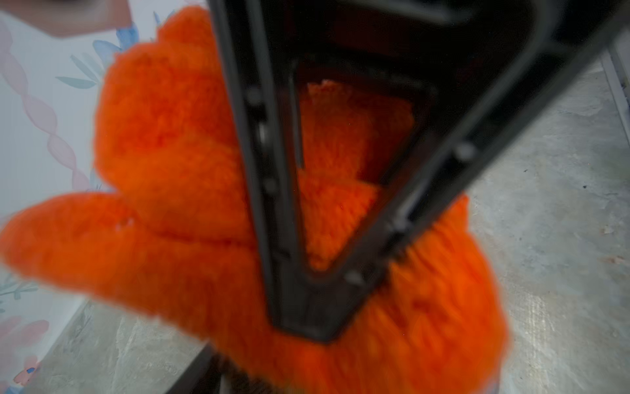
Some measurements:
Question: Compared with the surface at column 72, row 378, is the surface at column 520, row 331 farther from the camera?
Answer: no

Question: Which has the larger distance to the camera, the surface at column 81, row 168 or the surface at column 525, row 215?
Answer: surface at column 81, row 168

Question: What depth does the camera see the surface at column 75, row 163 at, in inches? Digits only.
Answer: 15.1

Question: Compute the depth of the surface at column 531, row 192 in camera coordinates. Use inches. Digits only.
Answer: 10.3

Question: What depth would a depth sensor at the camera report for the surface at column 154, row 334, in inches? Digits only.
Answer: 12.5

Question: Give an estimate of the distance between the surface at column 154, row 334 and the surface at column 531, row 192. Use inches. Digits only.
Answer: 20.6

Question: need distance the surface at column 520, row 331 to the surface at column 72, row 378
Use inches. Digits only.
Answer: 22.5

